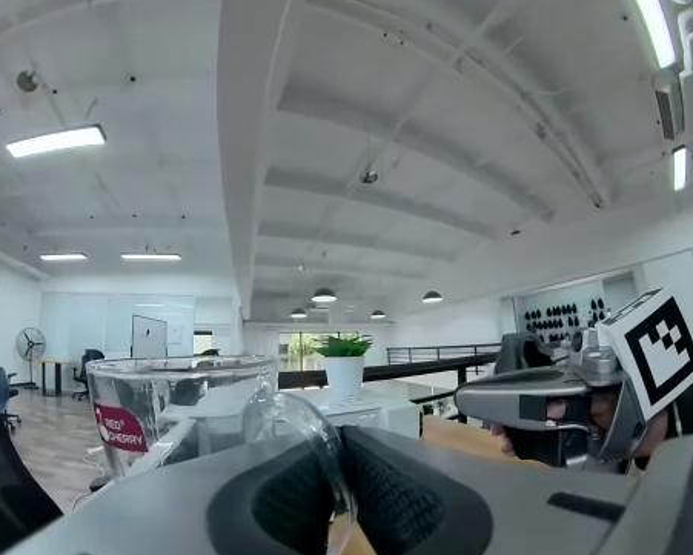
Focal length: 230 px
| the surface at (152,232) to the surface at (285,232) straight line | 3.0 m |
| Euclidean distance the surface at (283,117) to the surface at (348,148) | 1.0 m |
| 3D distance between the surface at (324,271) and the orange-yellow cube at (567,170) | Not in this picture |
